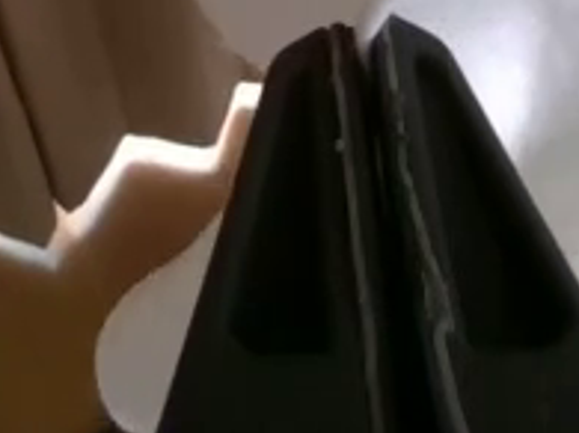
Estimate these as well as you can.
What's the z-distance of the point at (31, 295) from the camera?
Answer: 1.23 m
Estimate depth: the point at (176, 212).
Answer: 1.30 m
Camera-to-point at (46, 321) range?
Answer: 1.22 m
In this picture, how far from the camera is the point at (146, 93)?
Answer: 1.14 m
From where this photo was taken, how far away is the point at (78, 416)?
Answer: 1.16 m
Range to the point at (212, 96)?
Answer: 1.21 m
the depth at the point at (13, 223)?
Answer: 1.18 m
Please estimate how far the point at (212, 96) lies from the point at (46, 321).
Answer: 0.35 m
